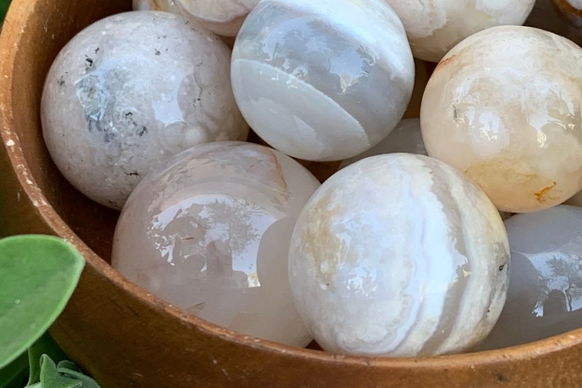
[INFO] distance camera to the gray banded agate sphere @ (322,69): 35 cm
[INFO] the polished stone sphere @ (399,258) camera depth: 32 cm
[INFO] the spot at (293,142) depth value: 35 cm
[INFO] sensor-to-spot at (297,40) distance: 35 cm
